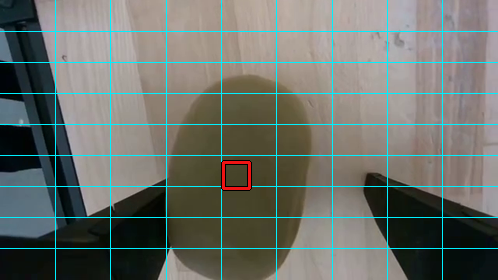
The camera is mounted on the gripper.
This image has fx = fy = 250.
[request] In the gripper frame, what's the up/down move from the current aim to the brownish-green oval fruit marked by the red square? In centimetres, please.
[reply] up 1.9 centimeters
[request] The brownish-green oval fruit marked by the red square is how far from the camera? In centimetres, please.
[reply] approximately 7.7 centimeters
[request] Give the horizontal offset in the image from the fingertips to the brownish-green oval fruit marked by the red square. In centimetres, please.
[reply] left 1.4 centimeters
